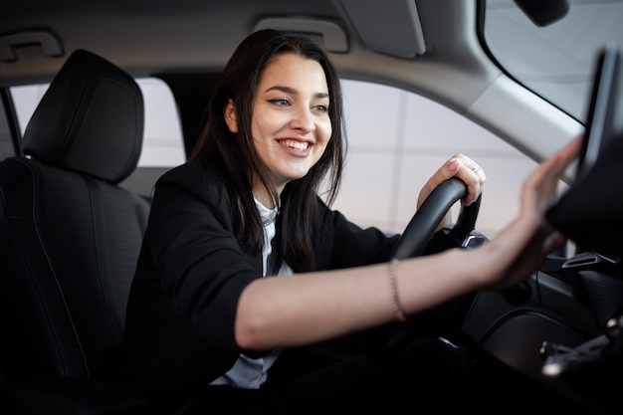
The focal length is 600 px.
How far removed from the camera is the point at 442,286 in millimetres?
622

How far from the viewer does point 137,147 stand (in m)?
1.62

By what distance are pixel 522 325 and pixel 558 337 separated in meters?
0.07

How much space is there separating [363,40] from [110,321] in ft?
3.22

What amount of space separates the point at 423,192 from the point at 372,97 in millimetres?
864

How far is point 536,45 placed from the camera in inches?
64.4

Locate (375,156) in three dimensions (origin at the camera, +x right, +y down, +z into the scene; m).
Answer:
(0.41, -0.32, 3.79)

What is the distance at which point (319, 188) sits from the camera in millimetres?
1473

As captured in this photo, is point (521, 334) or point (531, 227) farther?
point (521, 334)

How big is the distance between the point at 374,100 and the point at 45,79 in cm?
115

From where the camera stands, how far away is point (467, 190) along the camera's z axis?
1.15 m

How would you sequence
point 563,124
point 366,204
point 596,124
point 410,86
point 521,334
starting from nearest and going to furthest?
1. point 596,124
2. point 521,334
3. point 563,124
4. point 410,86
5. point 366,204

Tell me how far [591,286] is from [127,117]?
1.16 metres

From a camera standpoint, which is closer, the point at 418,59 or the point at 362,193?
the point at 418,59

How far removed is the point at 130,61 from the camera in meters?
1.99

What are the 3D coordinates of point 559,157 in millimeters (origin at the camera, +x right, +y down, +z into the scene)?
(240, -48, 577)

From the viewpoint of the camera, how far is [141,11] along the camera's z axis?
1.81 metres

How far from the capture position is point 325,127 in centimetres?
126

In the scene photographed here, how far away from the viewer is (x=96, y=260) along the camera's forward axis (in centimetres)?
144

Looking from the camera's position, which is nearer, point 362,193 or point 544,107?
point 544,107

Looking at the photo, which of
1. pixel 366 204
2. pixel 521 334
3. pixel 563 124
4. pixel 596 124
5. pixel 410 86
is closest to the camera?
pixel 596 124

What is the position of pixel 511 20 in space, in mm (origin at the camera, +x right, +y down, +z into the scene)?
(513, -481, 1538)

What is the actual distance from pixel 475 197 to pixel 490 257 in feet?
1.92
